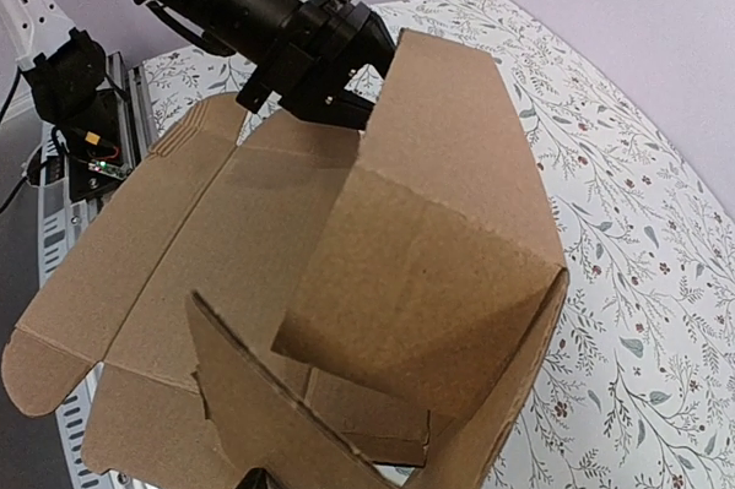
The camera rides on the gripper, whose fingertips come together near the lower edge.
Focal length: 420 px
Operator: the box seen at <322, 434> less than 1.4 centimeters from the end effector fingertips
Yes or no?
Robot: no
